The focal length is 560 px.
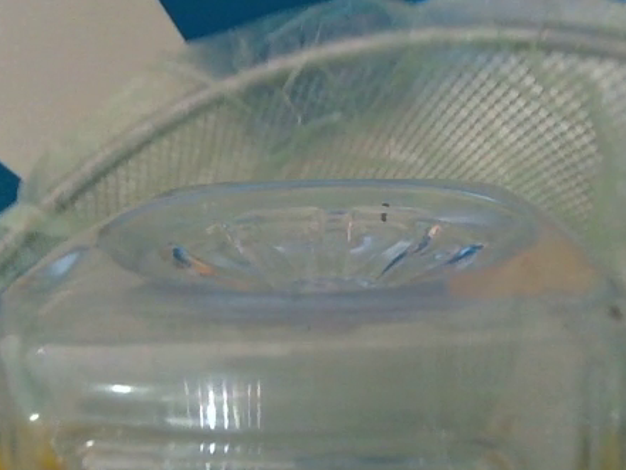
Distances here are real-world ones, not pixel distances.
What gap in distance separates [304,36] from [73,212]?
3.56 inches

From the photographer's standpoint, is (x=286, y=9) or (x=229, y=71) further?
(x=286, y=9)

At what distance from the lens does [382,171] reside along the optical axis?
19.5cm

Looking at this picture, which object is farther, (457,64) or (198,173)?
(198,173)

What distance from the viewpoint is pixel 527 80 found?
0.149 meters

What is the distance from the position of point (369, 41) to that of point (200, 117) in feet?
0.188

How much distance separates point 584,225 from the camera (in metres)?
0.169

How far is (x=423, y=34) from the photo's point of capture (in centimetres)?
15.4

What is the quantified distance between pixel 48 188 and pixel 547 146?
5.93 inches

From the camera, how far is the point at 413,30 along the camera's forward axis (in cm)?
15.5

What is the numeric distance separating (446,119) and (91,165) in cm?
11.1

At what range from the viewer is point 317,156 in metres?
0.191

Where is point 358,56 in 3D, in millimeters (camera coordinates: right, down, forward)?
(13, -52, 162)

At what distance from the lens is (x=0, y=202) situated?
0.321 m

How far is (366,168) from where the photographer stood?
195 millimetres

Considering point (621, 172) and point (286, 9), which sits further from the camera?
point (286, 9)

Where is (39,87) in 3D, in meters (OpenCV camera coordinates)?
(-0.135, -0.073, 0.271)
